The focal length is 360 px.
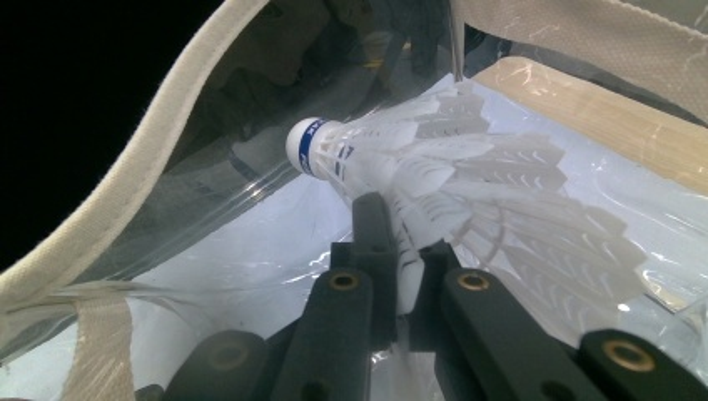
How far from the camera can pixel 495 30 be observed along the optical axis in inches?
6.90

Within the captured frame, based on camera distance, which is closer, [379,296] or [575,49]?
[379,296]

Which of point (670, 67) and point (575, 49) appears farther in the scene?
point (575, 49)

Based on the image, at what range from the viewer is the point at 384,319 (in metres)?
0.079

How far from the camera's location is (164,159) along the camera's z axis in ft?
0.317

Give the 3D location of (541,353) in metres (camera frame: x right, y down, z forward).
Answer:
(0.027, 0.022, 0.052)

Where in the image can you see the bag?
(192,243)

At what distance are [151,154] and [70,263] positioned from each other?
0.031 m

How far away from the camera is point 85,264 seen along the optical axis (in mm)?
76

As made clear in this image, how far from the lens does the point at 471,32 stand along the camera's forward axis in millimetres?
198

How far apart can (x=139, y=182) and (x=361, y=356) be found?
7.0 centimetres

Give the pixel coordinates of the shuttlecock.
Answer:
(434, 176)

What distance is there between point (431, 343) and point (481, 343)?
24mm

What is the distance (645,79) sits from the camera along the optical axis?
137 millimetres

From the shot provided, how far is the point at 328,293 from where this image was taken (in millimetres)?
66

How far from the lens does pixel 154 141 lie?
0.310 feet

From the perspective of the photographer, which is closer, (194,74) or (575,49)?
(194,74)

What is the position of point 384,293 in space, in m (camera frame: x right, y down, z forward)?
(0.007, 0.020, 0.078)

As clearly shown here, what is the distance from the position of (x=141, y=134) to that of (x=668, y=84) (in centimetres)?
17.6
